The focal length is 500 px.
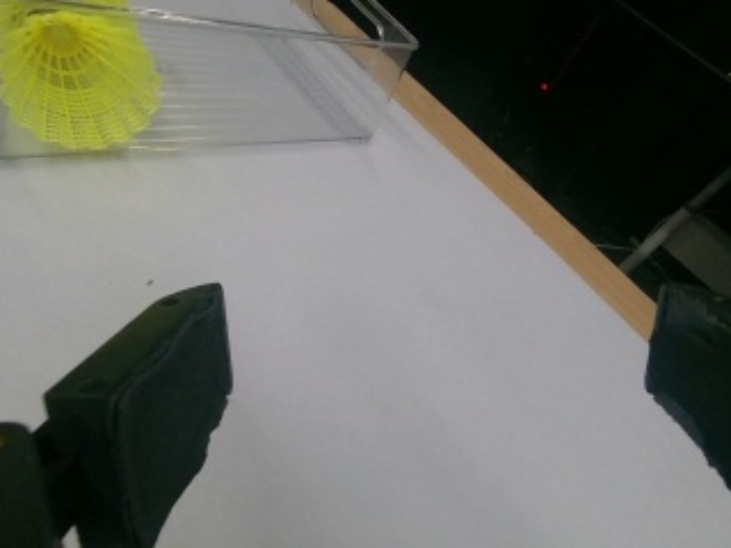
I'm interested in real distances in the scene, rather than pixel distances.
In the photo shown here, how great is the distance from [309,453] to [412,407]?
0.180ft

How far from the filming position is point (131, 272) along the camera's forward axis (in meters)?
0.221

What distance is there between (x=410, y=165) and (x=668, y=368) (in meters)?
0.301

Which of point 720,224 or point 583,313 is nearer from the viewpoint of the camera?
point 583,313

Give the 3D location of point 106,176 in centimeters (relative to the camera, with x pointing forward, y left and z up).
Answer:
(25.2, 12.7, 4.8)

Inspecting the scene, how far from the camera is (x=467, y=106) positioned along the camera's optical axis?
1.551 m

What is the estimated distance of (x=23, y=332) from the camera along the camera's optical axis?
188mm

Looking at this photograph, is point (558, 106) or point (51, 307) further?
point (558, 106)

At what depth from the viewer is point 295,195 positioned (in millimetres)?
297

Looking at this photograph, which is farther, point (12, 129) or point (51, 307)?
point (12, 129)

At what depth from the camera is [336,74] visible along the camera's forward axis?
295 mm

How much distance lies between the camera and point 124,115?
0.822 ft

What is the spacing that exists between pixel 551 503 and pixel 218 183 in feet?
0.767

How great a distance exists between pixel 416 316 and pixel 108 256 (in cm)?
15.0

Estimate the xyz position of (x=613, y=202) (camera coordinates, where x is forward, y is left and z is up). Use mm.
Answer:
(1496, -771, 224)

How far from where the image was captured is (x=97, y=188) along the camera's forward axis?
245 mm

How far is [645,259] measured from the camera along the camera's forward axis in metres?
1.498
